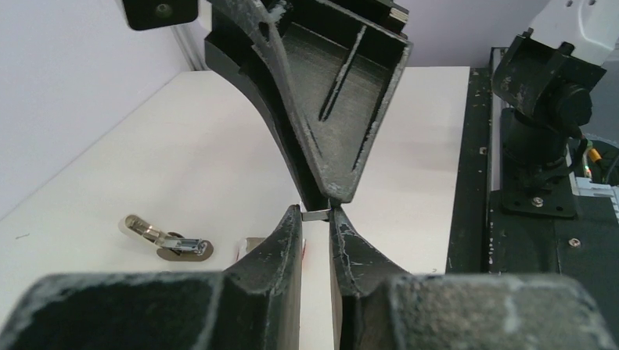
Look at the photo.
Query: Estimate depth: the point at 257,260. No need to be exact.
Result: Approximately 9 centimeters.
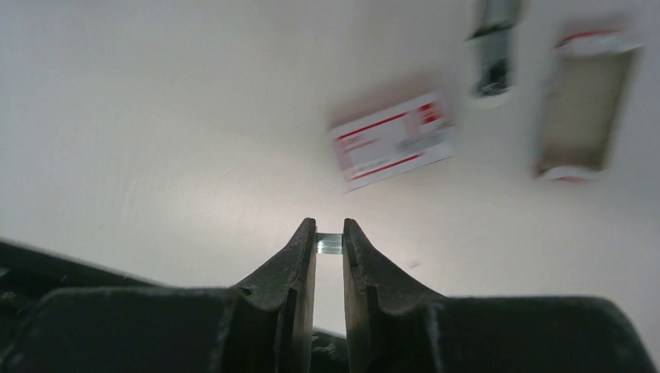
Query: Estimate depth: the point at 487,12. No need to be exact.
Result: Approximately 17 centimeters.
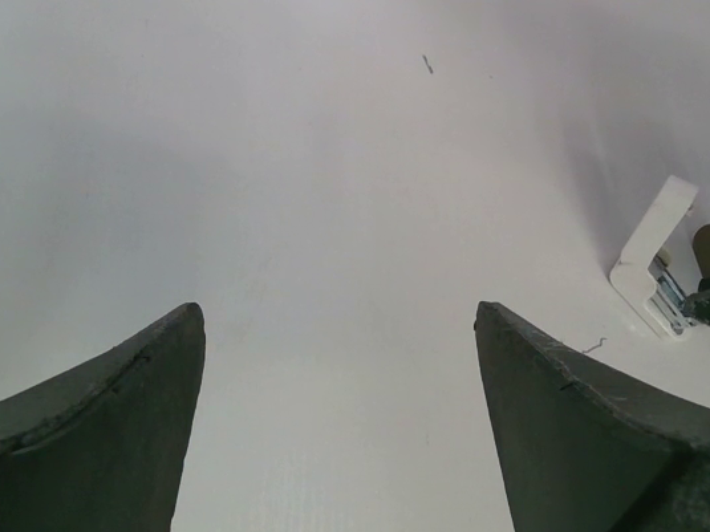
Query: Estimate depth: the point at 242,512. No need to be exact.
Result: Approximately 22 centimeters.
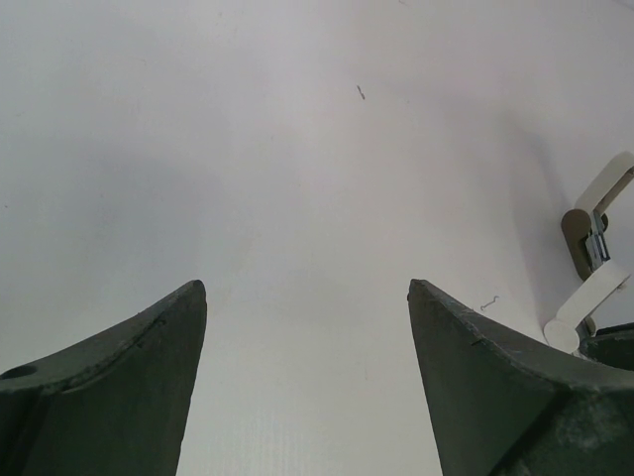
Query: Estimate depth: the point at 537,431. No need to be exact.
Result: Approximately 7 centimeters.
